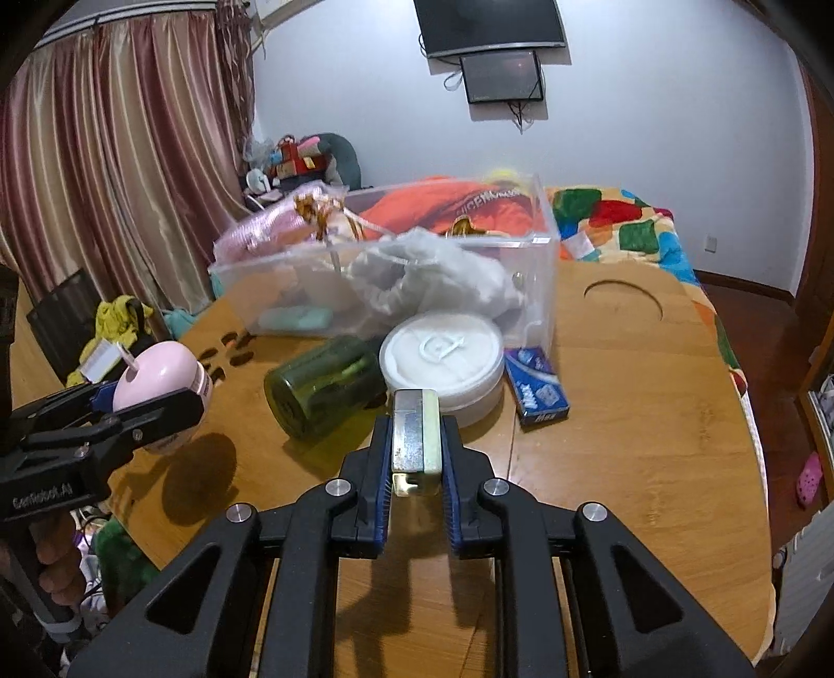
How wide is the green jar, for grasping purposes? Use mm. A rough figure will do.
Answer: 38 millimetres or so.
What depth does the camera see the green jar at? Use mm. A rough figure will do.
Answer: Maybe 143 millimetres.
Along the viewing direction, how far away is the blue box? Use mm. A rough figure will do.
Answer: Approximately 159 millimetres.
